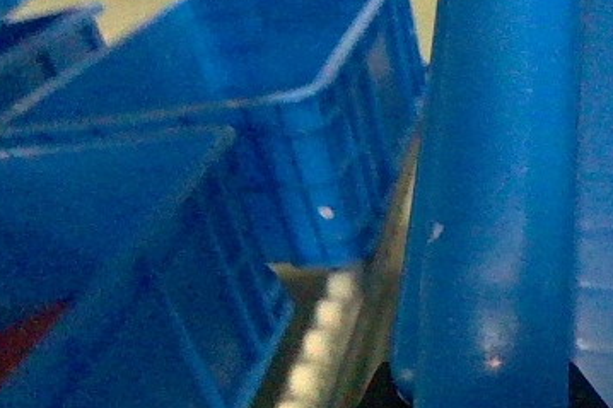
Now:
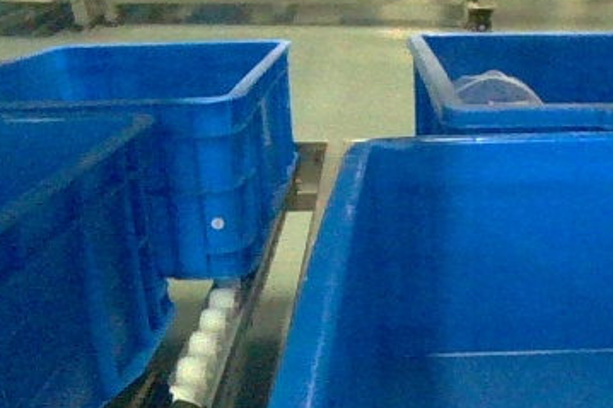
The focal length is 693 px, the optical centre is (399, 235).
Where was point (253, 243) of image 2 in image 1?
[369, 222]
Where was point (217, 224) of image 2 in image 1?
[326, 213]
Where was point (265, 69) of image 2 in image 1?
[371, 16]
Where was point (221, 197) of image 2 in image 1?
[324, 188]
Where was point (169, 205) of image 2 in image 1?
[276, 200]
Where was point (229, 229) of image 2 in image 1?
[338, 217]
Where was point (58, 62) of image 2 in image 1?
[186, 15]
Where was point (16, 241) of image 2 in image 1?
[81, 347]
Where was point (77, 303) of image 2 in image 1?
[170, 358]
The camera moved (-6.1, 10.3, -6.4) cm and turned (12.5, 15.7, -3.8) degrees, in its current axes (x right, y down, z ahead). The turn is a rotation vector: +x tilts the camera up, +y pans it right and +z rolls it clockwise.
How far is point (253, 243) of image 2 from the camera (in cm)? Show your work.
Match in image 1: (369, 222)
Lens distortion: small
Corrected for the turn = (369, 222) rotated by (-12.5, -15.7, 3.8) degrees = (164, 370)
Parallax in y = 370 − 243 = 127 px
Pixels from centre = 370 − 235 = 135 px
Depth = (focal length × move down − pixels from centre × move ahead) / parallax = (693 × 10.3 − 135 × (-6.4)) / 127 = (7137.9 − (-864)) / 127 = 8001.9 / 127 = 63.0 cm
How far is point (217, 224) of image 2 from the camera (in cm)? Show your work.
Match in image 1: (326, 213)
Lens distortion: small
Corrected for the turn = (326, 213) rotated by (-12.5, -15.7, 3.8) degrees = (116, 358)
Parallax in y = 358 − 224 = 134 px
Pixels from centre = 358 − 235 = 123 px
Depth = (focal length × move down − pixels from centre × move ahead) / parallax = (693 × 10.3 − 123 × (-6.4)) / 134 = (7137.9 − (-787.2)) / 134 = 7925.1 / 134 = 59.1 cm
